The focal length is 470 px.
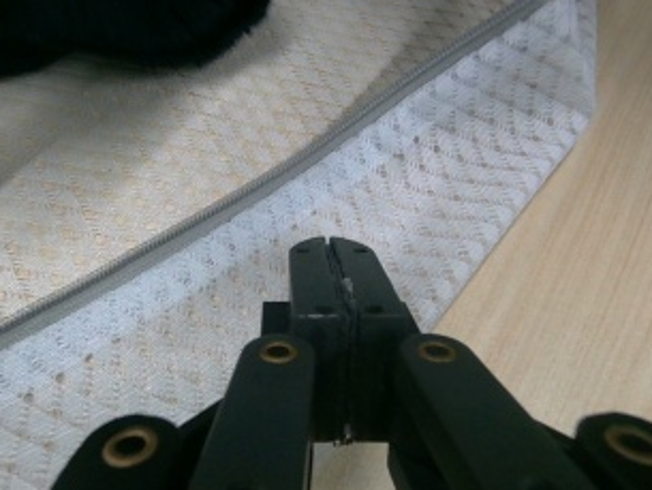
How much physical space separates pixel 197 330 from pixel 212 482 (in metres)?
0.052

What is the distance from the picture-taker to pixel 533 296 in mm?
126

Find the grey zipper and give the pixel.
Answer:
(191, 232)

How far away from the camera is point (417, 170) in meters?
0.120

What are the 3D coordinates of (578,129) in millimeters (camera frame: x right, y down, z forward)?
(76, -35, 146)

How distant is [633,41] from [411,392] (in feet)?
0.525

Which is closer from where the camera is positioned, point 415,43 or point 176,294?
point 176,294

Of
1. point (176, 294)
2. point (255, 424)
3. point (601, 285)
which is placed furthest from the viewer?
point (601, 285)

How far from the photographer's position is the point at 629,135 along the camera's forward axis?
0.149m

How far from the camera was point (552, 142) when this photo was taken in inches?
5.62

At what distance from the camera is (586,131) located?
146 millimetres

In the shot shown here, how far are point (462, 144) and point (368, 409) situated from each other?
0.260ft

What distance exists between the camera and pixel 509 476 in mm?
48

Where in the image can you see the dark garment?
(127,22)

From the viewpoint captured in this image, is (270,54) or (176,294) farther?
(270,54)

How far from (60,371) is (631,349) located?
137mm

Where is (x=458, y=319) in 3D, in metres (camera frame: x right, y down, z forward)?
(0.030, 0.017, 0.109)

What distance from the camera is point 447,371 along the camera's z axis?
6.3 centimetres

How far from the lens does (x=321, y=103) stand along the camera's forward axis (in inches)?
5.48
